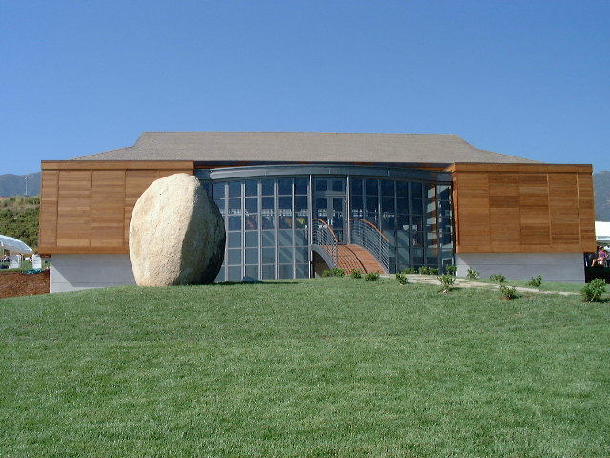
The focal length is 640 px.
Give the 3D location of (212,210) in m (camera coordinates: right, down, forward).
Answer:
(-2.58, -0.52, 17.88)

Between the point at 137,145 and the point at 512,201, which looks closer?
the point at 512,201

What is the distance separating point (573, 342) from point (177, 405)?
22.4 feet

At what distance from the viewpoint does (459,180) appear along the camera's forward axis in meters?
32.7

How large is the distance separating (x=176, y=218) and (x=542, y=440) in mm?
12406

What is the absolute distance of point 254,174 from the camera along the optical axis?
30.8 metres

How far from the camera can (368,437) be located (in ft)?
21.6

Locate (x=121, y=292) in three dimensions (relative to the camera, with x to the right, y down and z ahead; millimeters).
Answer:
(-4673, 1614, 16422)

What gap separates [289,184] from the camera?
3066 cm

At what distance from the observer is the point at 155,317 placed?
13492mm

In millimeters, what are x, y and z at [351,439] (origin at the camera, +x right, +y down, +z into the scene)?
(470, 2137, 6555)

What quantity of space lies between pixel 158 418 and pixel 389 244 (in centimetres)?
2470

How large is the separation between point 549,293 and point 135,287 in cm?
1087

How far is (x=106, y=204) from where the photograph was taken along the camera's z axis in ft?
104

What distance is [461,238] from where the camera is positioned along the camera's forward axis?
107ft

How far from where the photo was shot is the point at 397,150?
125 feet

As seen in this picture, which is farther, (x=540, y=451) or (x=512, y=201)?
(x=512, y=201)

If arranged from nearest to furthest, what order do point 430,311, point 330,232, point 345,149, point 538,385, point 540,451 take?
point 540,451, point 538,385, point 430,311, point 330,232, point 345,149

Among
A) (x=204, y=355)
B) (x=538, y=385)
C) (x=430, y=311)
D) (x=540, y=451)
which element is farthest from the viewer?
(x=430, y=311)

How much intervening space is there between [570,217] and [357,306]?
72.6ft

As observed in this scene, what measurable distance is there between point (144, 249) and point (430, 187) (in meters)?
19.2

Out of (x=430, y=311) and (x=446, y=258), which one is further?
(x=446, y=258)

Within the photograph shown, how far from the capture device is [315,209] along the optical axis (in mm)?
30484
